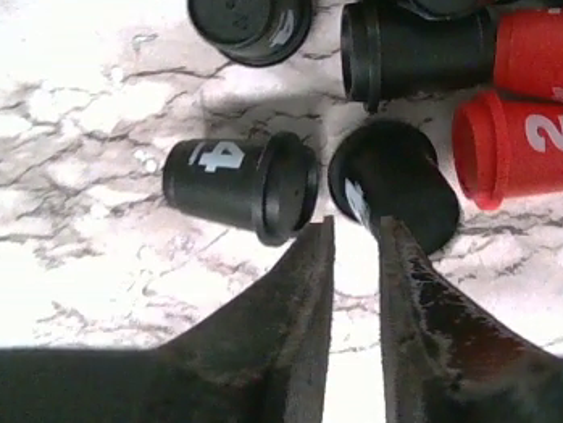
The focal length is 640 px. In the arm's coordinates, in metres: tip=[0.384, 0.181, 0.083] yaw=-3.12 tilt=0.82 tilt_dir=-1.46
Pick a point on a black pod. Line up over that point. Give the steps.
Black pod: at (249, 5)
Where the gripper would land: (359, 215)
Gap right in the image ~ -0.029 m
Gap up in the image ~ 0.059 m
Image right, in the arm's axes = (cos(yaw), sin(yaw)) = (cos(-3.12), sin(-3.12)) = (-1.000, -0.022)
Image up, in the arm's axes = (-sin(yaw), cos(yaw)) = (0.022, -1.000)
Move = gap right * image right + gap up * image up = -0.029 * (-1.000, -0.022) + 0.059 * (0.022, -1.000) = (0.030, -0.058) m
Target = tip + move = (0.384, 0.181) + (0.030, -0.058) = (0.414, 0.123) m
Distance to move = sqrt(0.030**2 + (-0.058)**2) = 0.065 m
Already lined up (within 0.02 m)? 0.065 >= 0.02, so no
